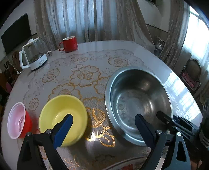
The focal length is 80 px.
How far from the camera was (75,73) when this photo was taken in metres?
0.287

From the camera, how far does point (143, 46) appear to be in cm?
137.4

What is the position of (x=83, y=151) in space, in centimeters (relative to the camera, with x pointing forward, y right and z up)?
(13.2, -4.4, -12.8)

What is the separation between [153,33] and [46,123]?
108.31 inches

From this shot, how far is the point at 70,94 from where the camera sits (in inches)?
8.84

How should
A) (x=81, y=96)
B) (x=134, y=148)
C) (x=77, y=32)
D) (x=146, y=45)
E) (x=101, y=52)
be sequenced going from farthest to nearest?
(x=146, y=45) > (x=77, y=32) > (x=101, y=52) > (x=81, y=96) > (x=134, y=148)

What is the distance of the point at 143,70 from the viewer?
6.89 inches

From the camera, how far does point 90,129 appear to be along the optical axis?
165mm

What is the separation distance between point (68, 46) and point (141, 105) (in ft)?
1.567

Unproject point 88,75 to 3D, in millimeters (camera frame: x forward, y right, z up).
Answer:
(277, -52, 56)

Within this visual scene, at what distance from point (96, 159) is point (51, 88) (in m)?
0.260

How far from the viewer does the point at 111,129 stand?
166mm

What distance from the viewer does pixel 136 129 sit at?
0.157 m

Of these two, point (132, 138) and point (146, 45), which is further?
point (146, 45)

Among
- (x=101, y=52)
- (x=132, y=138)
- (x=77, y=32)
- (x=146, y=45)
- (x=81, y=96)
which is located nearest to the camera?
(x=132, y=138)

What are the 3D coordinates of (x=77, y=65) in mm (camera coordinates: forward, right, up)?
(320, -112, 111)

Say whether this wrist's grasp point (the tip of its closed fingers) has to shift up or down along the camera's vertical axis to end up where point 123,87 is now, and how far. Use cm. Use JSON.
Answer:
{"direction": "up", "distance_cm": 4.4}

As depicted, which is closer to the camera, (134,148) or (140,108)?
(134,148)

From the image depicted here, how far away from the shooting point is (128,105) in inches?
7.48

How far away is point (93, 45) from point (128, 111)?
1.578 feet

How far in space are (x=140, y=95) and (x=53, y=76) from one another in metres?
0.326

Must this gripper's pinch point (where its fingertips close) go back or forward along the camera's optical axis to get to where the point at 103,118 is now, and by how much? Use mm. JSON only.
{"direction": "forward", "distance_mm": 52}

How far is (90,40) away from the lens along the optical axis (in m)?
1.392

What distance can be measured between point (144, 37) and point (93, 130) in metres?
1.918

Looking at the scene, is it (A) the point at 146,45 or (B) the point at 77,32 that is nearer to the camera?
(B) the point at 77,32

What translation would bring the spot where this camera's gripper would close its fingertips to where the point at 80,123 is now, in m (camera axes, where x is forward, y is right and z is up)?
(0.039, -0.054, -0.039)

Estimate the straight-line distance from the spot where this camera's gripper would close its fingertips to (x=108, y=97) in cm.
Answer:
2.6
